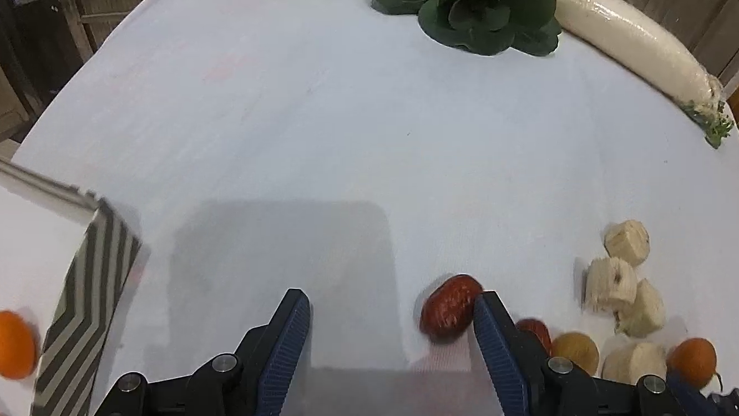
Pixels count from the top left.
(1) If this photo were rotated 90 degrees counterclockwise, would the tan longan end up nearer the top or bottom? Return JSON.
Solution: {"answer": "top"}
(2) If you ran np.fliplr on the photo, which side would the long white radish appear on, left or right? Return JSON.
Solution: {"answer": "left"}
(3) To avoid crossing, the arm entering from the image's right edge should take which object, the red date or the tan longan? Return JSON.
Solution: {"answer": "the tan longan"}
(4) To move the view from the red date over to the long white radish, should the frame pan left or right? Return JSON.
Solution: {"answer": "right"}
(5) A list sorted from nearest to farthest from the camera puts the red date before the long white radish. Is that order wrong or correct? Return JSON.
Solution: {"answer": "correct"}
